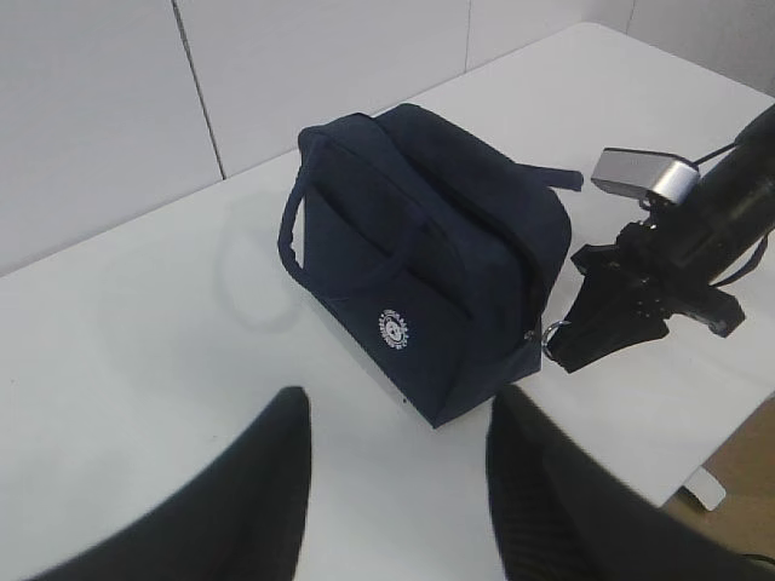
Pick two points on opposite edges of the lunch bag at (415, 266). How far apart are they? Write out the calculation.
Actual size ≈ 22.1 cm
Endpoints: (388, 378), (450, 123)
Size in pixels = √((450 - 388)² + (378 - 123)²) = 262 px
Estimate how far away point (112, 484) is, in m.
0.469
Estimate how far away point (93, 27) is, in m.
0.536
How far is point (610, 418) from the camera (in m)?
0.503
